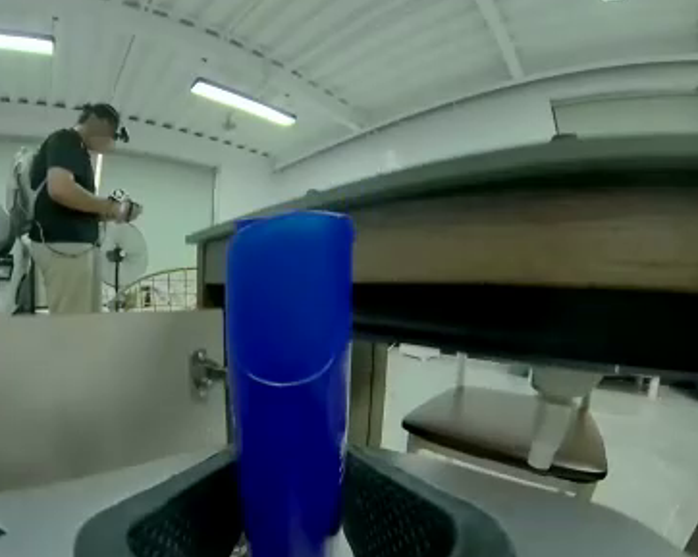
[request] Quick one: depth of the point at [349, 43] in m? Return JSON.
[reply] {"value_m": 2.29}
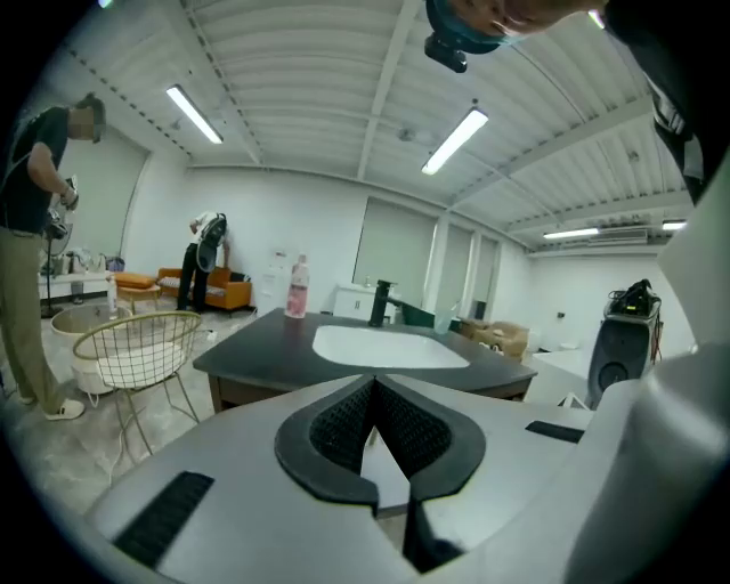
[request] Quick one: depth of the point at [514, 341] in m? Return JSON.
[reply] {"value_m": 2.05}
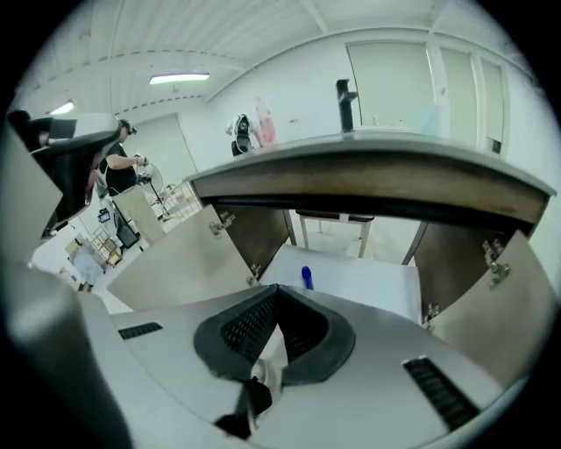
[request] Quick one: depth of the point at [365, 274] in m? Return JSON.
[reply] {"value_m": 0.51}
